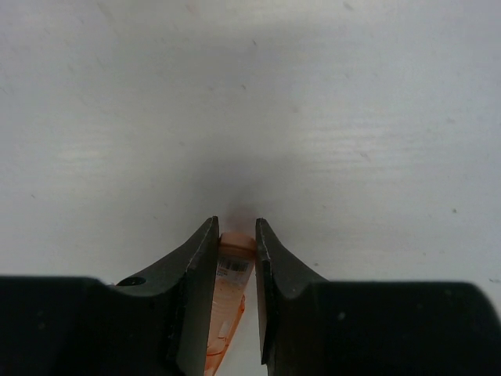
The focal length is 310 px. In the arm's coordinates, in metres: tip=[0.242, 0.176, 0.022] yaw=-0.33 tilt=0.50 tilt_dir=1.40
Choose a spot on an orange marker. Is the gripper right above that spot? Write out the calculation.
Orange marker: at (237, 247)
Where the gripper would land: (237, 226)
Error right in the image ≈ 0.002 m
Error up in the image ≈ -0.002 m
Image right, in the arm's axes = (cos(yaw), sin(yaw)) = (cos(-0.33), sin(-0.33)) = (0.946, -0.324)
Image up, in the arm's axes = (-sin(yaw), cos(yaw)) = (0.324, 0.946)
Move = error right × image right + error up × image up = 0.002 × (0.946, -0.324) + (-0.002) × (0.324, 0.946) = (0.001, -0.003) m
Goal = tip + move = (0.242, 0.176) + (0.001, -0.003) = (0.243, 0.173) m
Length of the move = √(0.001² + (-0.003)²) = 0.003 m
Lined up (within 0.02 m)? 0.003 < 0.02, so yes
